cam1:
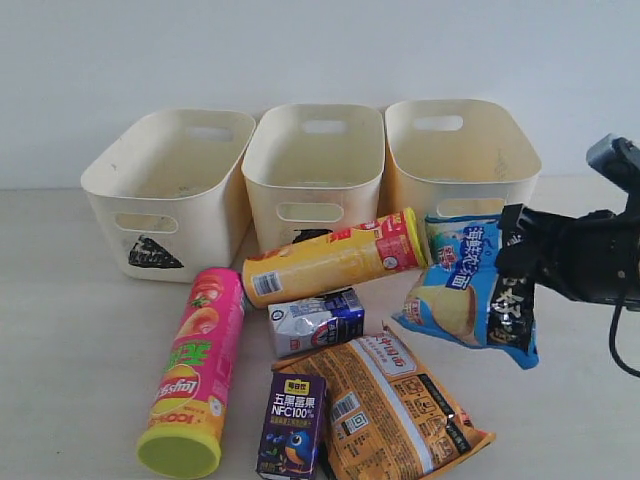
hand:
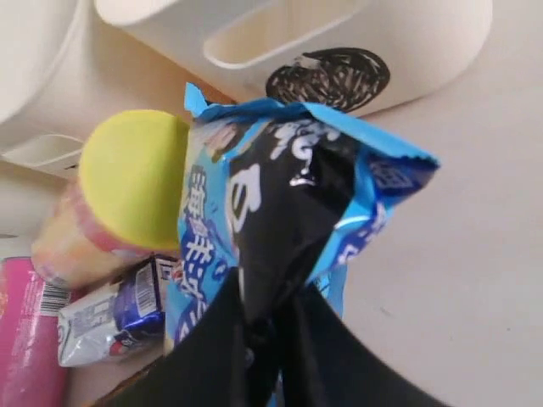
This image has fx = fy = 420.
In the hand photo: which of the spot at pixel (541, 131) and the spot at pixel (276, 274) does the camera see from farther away The spot at pixel (541, 131) is further.
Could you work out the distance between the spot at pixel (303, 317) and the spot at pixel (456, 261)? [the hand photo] I'd say 15.7 cm.
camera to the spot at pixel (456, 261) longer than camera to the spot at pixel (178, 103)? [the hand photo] no
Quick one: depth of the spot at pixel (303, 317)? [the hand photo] Around 8.8 cm.
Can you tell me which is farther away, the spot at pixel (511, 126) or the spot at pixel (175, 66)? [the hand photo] I'd go with the spot at pixel (175, 66).
